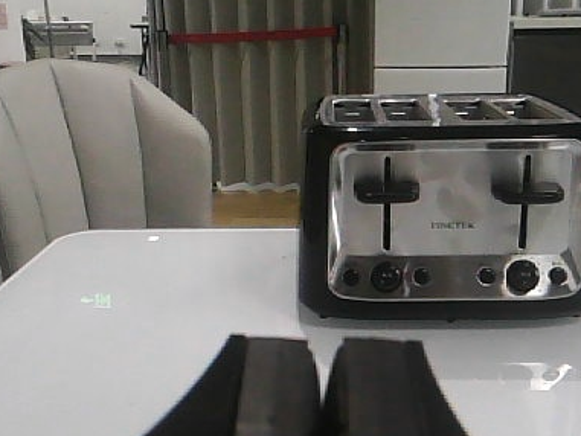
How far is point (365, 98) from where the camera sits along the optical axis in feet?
2.601

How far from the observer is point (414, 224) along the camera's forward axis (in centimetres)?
63.5

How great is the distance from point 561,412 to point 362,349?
447mm

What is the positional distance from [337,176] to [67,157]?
1047 millimetres

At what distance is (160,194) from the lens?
164.7 cm

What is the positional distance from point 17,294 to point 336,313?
32.6 centimetres

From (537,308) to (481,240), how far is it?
0.249 ft

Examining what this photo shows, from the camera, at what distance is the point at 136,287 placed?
767 millimetres

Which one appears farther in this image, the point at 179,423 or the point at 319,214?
the point at 319,214

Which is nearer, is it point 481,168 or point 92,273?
point 481,168

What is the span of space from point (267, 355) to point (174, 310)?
0.610m

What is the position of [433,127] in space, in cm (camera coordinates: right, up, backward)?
(12.0, 7.6, -62.0)

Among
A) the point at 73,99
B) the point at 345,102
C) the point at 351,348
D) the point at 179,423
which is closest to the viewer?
the point at 179,423

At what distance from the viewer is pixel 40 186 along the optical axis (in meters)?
1.495

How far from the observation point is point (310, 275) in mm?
653

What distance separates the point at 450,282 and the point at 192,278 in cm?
28.4

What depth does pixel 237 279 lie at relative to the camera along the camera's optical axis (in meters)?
0.777

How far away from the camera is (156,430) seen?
0.289ft

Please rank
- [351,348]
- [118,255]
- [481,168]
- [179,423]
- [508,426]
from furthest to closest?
[118,255] > [481,168] > [508,426] > [351,348] > [179,423]

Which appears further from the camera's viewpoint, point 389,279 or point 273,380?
point 389,279

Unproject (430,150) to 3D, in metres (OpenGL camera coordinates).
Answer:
(0.117, 0.056, -0.617)

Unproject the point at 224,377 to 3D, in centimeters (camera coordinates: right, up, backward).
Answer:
(-0.9, -2.2, -10.3)

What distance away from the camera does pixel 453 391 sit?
1.772ft
